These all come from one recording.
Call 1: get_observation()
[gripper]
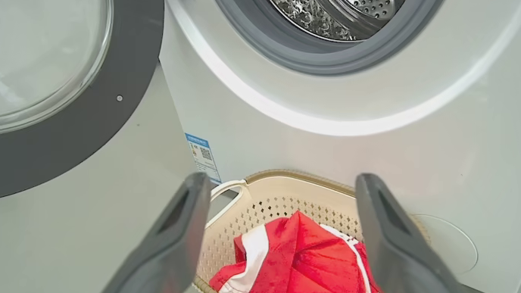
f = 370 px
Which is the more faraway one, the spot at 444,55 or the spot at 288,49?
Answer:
spot at 288,49
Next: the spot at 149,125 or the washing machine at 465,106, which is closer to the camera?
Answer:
washing machine at 465,106
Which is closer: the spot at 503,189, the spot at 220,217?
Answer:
spot at 503,189
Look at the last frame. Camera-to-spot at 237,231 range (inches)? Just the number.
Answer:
22.3
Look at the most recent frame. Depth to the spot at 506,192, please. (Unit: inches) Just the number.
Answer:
15.7
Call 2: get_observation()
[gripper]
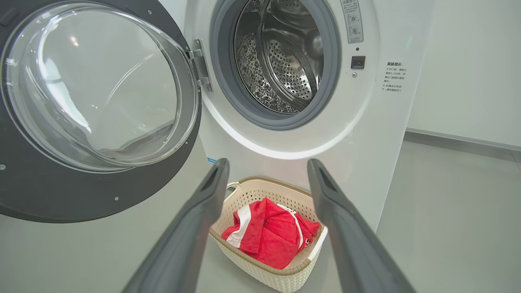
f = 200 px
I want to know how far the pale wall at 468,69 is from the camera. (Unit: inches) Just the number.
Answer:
25.8
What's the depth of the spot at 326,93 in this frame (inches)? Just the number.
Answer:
16.1
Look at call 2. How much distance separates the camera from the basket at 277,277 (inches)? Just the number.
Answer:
16.6
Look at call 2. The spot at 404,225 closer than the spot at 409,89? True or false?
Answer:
false
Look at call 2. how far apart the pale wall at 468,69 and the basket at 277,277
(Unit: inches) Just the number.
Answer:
37.0
